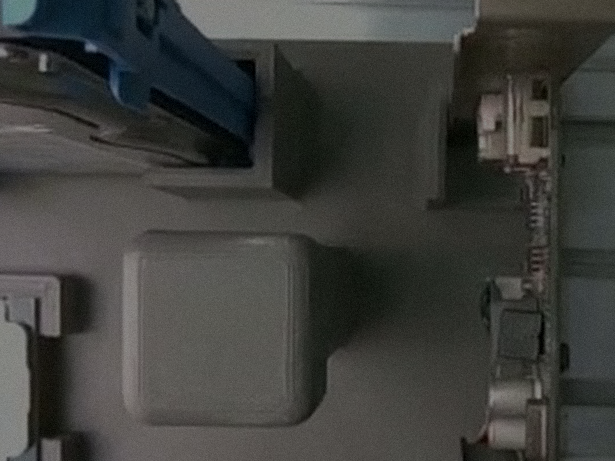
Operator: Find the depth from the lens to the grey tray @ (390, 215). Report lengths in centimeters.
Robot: 27.1 cm
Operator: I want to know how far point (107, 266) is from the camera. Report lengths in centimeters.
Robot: 28.3 cm
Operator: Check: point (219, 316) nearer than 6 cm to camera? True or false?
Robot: false
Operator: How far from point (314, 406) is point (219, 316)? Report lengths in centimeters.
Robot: 2.0 cm
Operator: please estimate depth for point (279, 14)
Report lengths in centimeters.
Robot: 28.5 cm
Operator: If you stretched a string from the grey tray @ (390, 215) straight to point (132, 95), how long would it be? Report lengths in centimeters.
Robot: 12.9 cm
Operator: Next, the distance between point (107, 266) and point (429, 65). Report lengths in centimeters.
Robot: 11.3 cm
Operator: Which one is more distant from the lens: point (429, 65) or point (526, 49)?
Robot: point (429, 65)
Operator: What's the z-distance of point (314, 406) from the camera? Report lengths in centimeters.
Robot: 13.7 cm
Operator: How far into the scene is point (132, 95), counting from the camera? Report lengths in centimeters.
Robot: 15.5 cm
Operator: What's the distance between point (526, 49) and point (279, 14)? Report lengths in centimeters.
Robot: 16.5 cm
